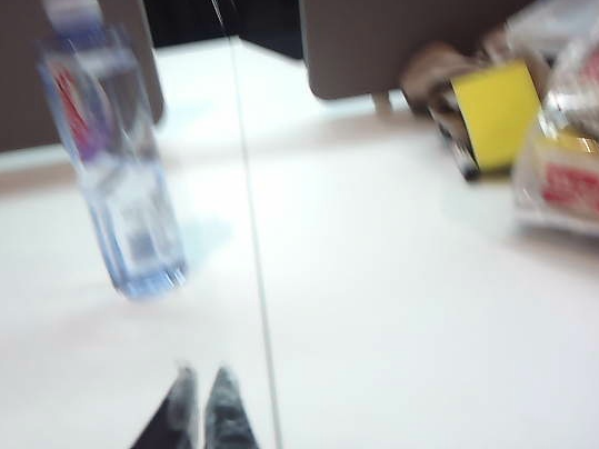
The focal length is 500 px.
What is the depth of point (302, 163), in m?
0.588
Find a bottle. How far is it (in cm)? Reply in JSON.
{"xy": [115, 160], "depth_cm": 34.7}
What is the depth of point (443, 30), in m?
0.647
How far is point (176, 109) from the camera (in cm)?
85.6
